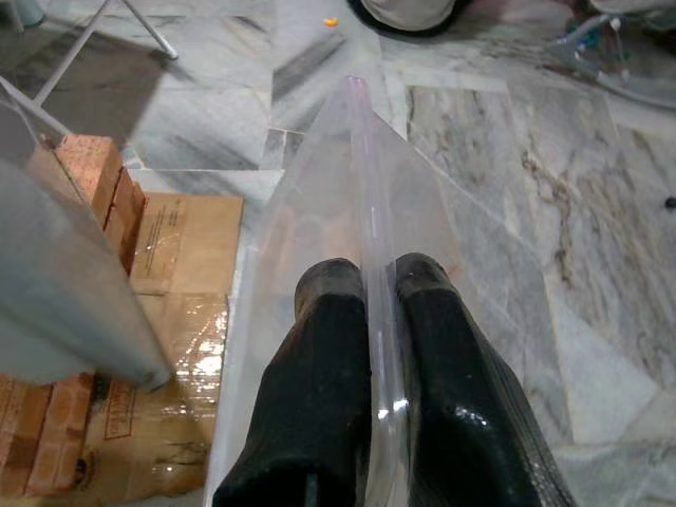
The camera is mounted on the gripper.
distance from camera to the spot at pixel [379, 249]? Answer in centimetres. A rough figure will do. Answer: It's roughly 9 centimetres from the lens.
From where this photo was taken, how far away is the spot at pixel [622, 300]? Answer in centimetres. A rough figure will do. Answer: Approximately 95 centimetres.
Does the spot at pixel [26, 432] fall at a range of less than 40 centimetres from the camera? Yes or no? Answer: No
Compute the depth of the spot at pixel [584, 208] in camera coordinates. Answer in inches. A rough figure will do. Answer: Looks like 42 inches.
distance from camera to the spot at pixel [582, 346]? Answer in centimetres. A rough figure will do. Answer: Looks like 88 centimetres.
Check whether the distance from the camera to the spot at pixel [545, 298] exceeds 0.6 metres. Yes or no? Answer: Yes
